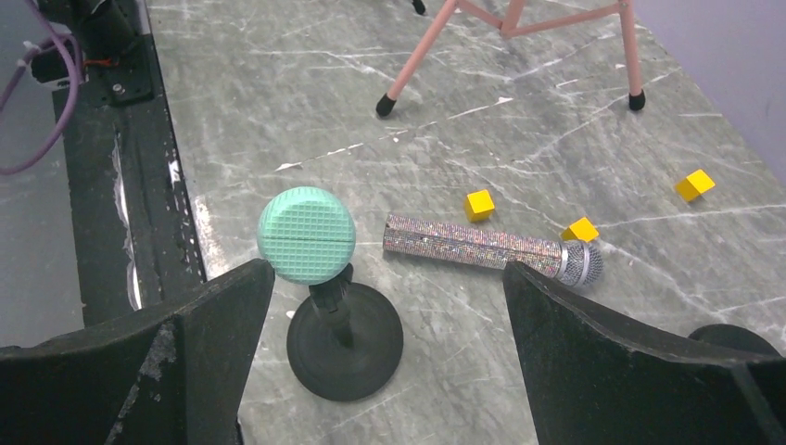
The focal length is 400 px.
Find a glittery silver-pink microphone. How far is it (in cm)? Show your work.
Pixel: (568, 261)
Edge pixels: (384, 236), (602, 267)
Size in the image = √((602 - 384)² + (267 - 236)²) = 220 px
Actual size ≈ 22.5 cm
Depth = focal length · actual size / size in the image = 400 · 22.5 / 220 = 40.9 cm
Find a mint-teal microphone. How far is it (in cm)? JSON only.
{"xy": [336, 352], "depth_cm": 39.1}
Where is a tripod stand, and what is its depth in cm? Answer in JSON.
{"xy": [506, 23], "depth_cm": 52.9}
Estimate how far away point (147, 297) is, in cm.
41.0
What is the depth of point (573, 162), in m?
0.512
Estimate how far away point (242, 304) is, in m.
0.125
